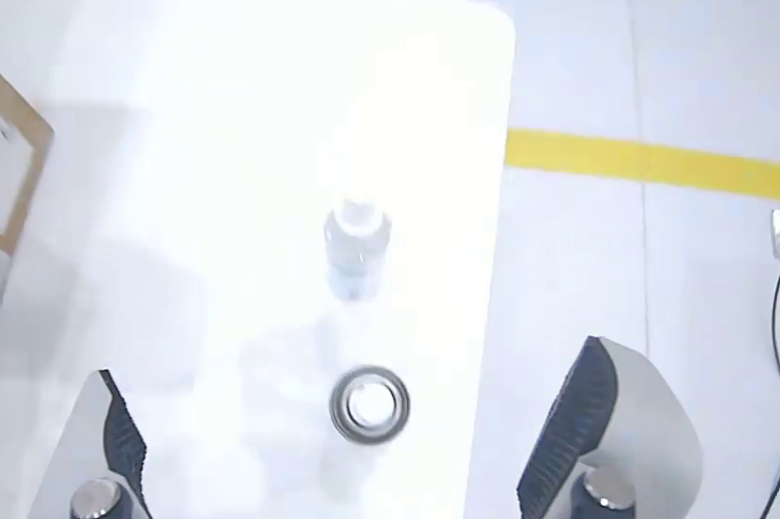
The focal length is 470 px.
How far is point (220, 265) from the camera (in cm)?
35.0
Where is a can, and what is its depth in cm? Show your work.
Location: (371, 401)
Edge pixels: (329, 406), (409, 406)
Size in the image = 409 - 329 = 80 px
Real size: about 5.7 cm
Depth = focal length * real size / size in the image = 470 * 5.7 / 80 = 33.5 cm
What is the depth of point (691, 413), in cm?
92.3
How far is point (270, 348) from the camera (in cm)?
34.1
